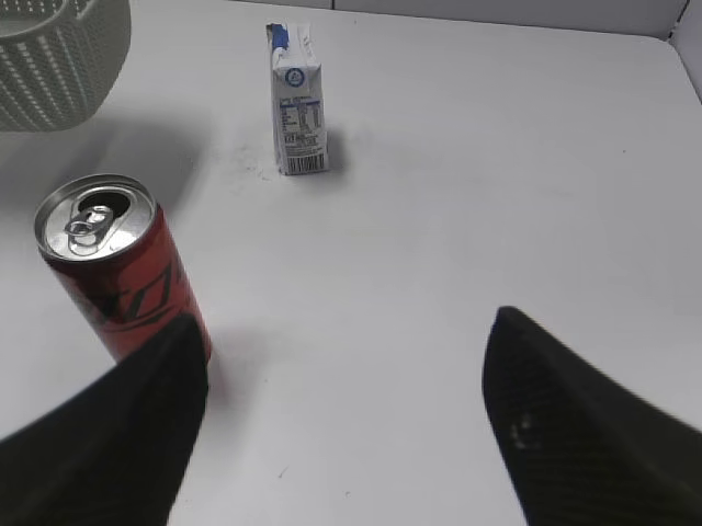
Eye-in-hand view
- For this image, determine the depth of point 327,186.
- 0.478 m.
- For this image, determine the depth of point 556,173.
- 0.492 m.
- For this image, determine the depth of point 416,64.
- 0.616 m.
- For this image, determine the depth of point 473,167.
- 0.497 m.
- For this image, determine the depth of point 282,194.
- 0.470 m.
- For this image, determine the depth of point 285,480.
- 0.312 m.
